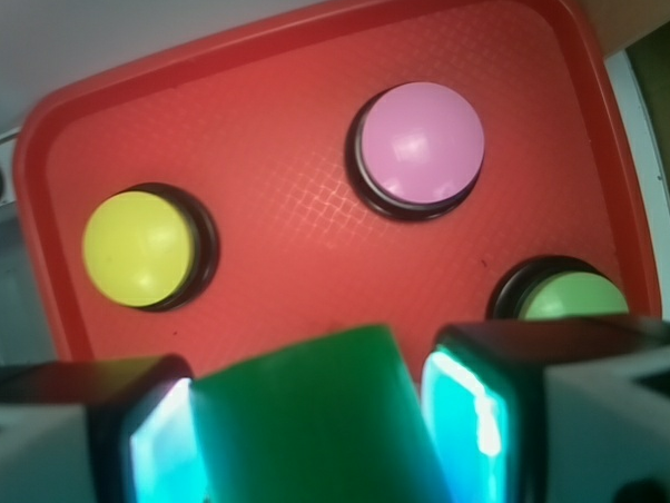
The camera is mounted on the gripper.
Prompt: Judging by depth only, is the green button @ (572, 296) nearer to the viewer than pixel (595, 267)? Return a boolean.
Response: True

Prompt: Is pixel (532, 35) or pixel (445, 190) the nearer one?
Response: Pixel (445, 190).

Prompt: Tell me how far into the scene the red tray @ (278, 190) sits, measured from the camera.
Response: 25.0 cm.

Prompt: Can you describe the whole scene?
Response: A red tray with a raised rim holds pink, yellow and light green round buttons on black bases. At the bottom of the view, a blurry dark green object sits between two dark gripper fingers, with a bright cyan glow on either side.

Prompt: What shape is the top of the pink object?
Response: Its top is round and slightly domed.

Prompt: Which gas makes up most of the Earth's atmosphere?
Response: Nitrogen makes up most of the Earth's atmosphere.

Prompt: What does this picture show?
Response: It shows a robot gripper's view of a tray with colourful round buttons on it, with a green object in the foreground.

